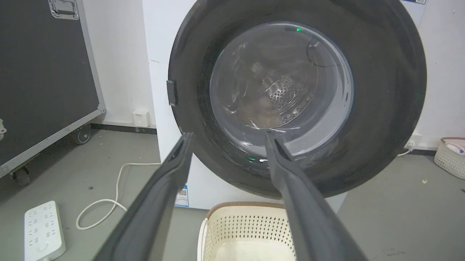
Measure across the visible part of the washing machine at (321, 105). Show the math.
Real span ~ 56.2 cm
Opposite edges: (154, 105), (422, 105)
Span in the image = 422 - 154 = 268 px
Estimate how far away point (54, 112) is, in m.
0.785
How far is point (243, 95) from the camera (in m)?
0.491
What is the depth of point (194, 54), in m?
0.397
